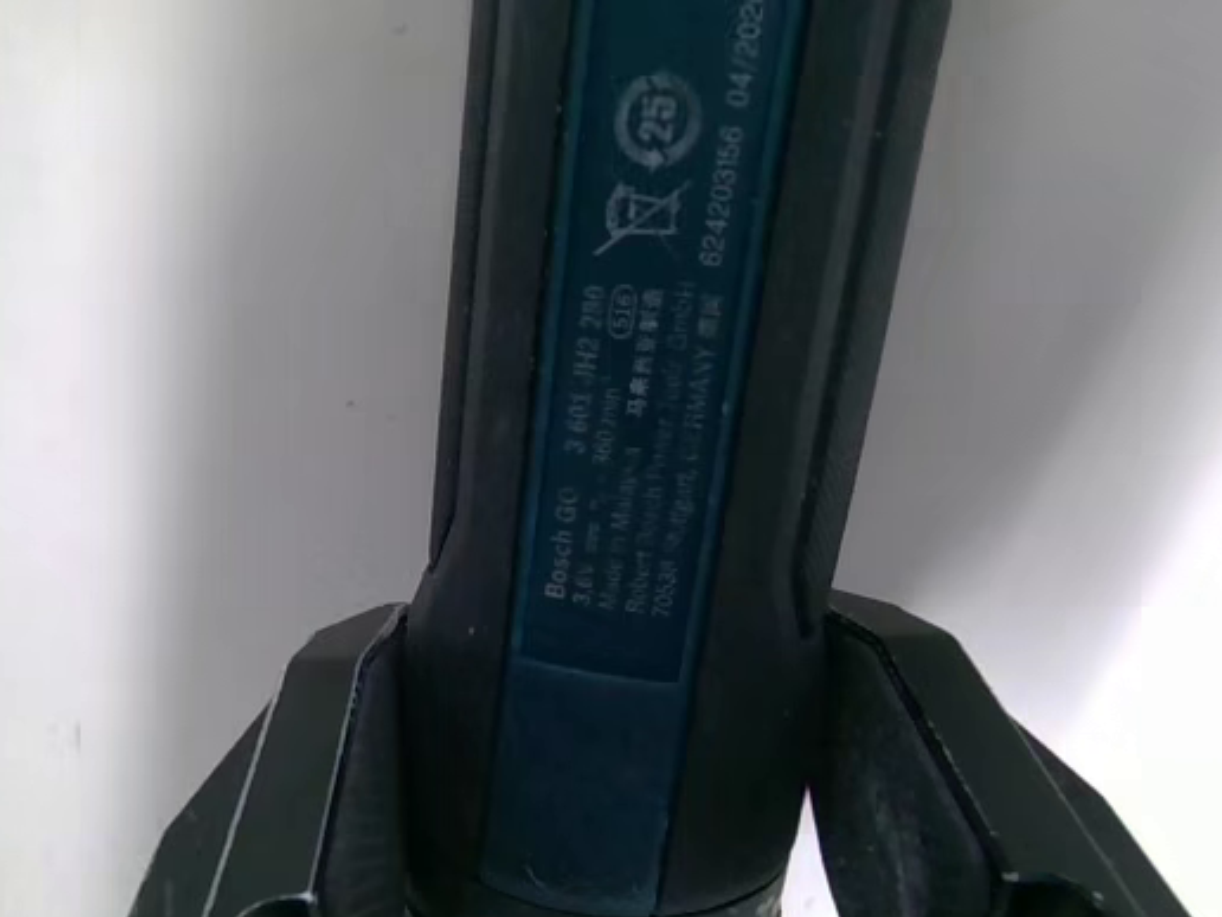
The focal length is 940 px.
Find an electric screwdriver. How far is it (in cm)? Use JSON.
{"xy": [685, 195], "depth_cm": 6.2}
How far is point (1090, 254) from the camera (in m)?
0.09
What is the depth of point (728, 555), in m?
0.07
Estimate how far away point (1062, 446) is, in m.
0.10
